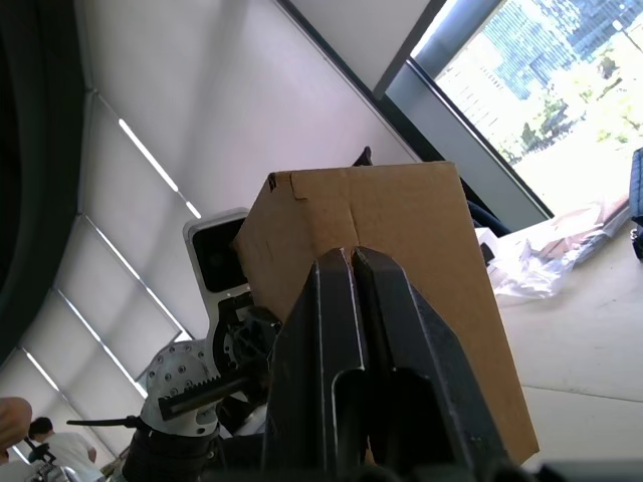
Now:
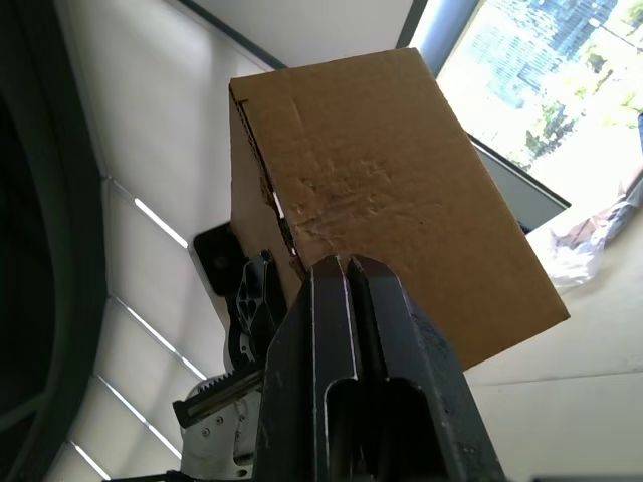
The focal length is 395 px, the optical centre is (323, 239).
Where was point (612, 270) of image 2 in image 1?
[573, 293]
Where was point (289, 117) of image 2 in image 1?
moved
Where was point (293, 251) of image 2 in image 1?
moved
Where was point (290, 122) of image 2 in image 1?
moved
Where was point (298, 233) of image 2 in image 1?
moved
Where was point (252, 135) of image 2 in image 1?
moved
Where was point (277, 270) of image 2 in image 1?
moved
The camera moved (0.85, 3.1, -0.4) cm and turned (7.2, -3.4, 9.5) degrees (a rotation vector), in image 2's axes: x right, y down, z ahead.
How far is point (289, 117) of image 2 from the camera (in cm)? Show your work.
In image 1: it moved, so can't triangulate
Depth ≈ 12.5 cm
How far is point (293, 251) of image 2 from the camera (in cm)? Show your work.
In image 1: it moved, so can't triangulate
Depth ≈ 11.9 cm
